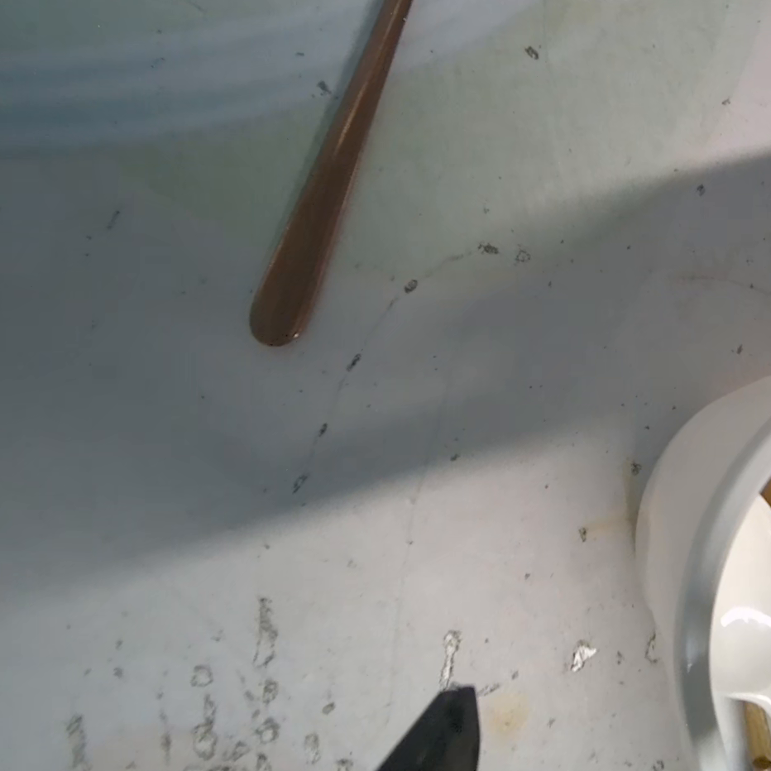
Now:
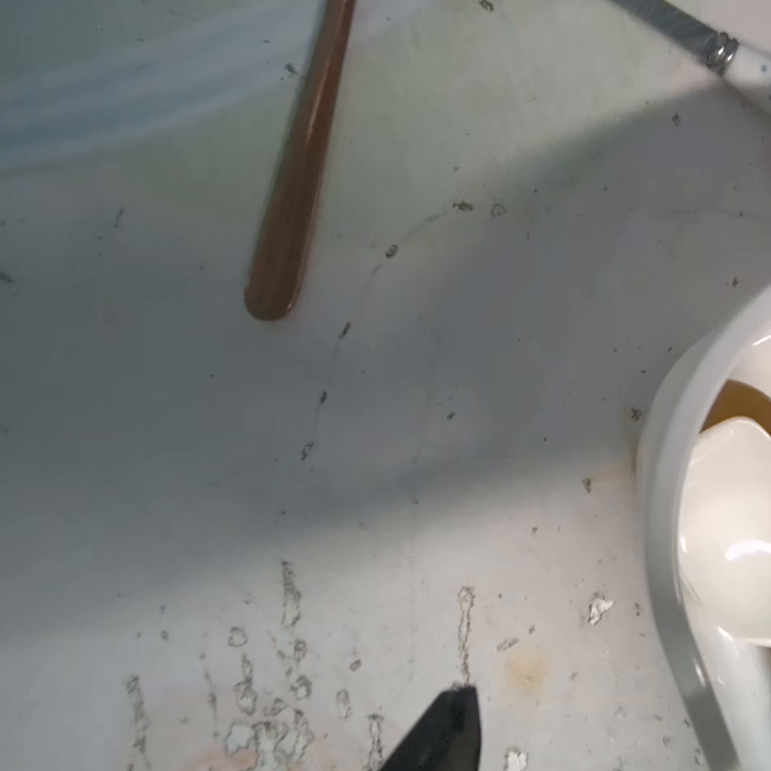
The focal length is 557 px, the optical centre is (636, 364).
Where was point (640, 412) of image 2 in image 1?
[642, 466]
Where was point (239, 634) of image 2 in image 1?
[204, 673]
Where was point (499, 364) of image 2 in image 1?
[508, 409]
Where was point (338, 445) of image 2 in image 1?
[333, 480]
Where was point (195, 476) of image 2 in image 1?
[171, 504]
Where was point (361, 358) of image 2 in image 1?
[367, 392]
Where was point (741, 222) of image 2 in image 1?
[751, 292]
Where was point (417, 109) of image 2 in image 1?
[453, 146]
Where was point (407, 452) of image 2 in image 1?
[405, 492]
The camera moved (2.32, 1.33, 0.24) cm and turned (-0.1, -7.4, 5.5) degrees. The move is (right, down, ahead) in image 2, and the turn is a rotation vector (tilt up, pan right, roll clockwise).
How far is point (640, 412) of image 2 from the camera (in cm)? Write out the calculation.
Match in image 1: (642, 466)
Lens distortion: small
Without the rotation = (642, 466) rotated by (0.1, 7.4, -5.5) degrees = (724, 462)
Disparity in x = 724 - 640 = 84 px
Pixels from centre = 724 - 636 = 88 px
Depth = (focal length · move right - pixels from centre · move ahead) / disparity = (557 · 2.32 - 88 · 0.24) / 84 = (1292.24 - 21.12) / 84 = 1271.12 / 84 = 15.1 cm
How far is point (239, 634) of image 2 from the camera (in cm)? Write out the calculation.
Match in image 1: (204, 673)
Lens distortion: small, but non-square pixels can throw off triangulation
Depth by eye ≈ 14.4 cm
